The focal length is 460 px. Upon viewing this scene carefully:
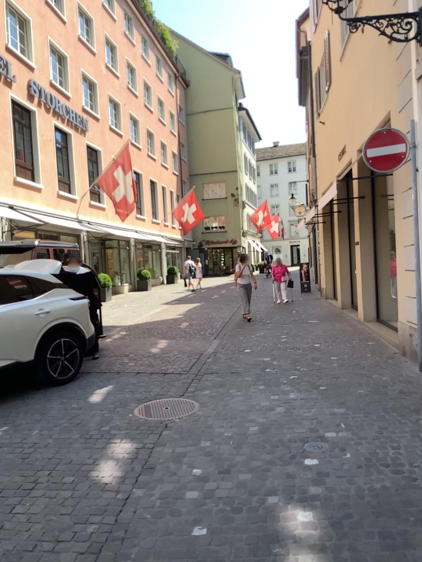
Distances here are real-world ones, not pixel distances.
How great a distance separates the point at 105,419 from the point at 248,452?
1.65 m

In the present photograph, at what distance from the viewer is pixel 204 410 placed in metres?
4.82

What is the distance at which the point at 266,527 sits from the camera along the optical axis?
268cm

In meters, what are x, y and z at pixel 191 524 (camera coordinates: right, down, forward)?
(-0.12, 1.47, 2.77)

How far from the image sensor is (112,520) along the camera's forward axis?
2877 mm

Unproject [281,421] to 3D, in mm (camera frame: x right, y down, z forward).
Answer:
(651, 1333, 4352)

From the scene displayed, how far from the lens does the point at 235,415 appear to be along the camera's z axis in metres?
4.63

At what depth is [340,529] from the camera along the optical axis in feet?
8.55

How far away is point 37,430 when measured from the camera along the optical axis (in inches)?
176

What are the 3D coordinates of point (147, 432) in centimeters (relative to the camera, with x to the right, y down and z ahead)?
(-60, 142, 430)

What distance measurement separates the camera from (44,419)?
4758mm

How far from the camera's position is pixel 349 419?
4.27m

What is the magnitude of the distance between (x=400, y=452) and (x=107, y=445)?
2.39 meters

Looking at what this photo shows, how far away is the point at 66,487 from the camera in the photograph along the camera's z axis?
331 centimetres
